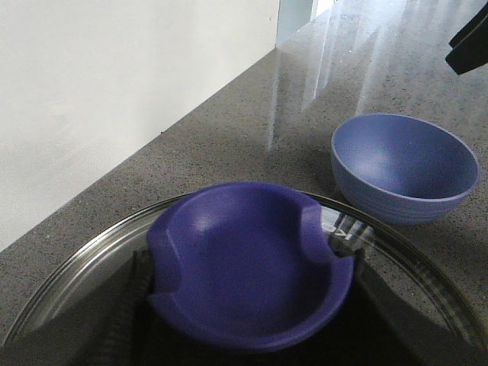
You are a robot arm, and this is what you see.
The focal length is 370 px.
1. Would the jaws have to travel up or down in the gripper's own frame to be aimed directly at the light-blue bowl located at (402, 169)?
It's down in the gripper's frame.
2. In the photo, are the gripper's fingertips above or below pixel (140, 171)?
In the photo, the gripper's fingertips are below pixel (140, 171).
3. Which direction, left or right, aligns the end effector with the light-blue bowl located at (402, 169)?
From what I can see, right.
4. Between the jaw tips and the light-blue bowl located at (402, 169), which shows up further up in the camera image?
The light-blue bowl located at (402, 169) is further up in the camera image.
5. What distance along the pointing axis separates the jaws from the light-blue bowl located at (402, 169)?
13.0 in in the pointing direction.
